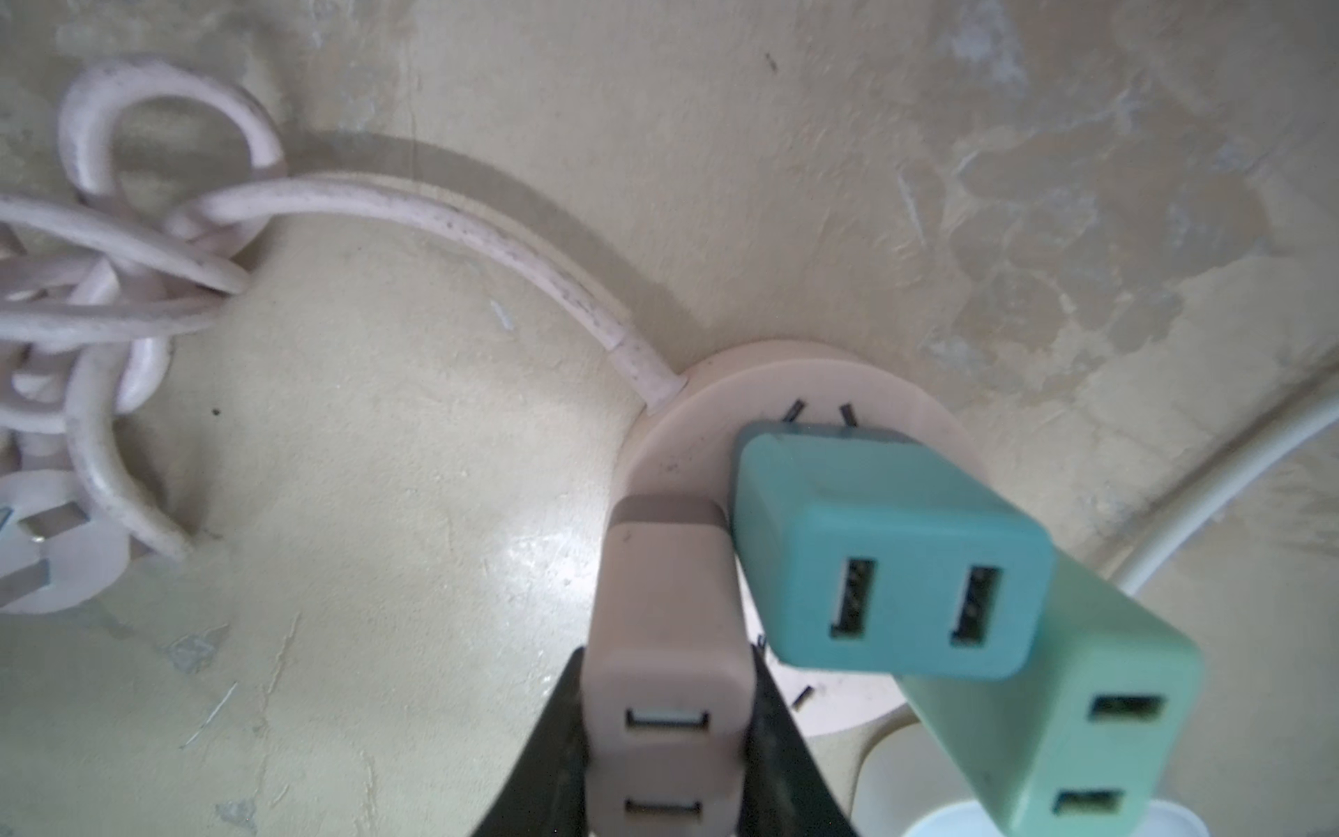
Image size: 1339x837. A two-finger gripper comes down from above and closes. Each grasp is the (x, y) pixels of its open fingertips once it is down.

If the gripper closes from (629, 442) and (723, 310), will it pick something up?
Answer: No

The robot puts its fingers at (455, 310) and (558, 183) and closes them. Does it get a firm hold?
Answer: Yes

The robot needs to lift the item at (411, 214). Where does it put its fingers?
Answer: [[482, 301], [526, 188]]

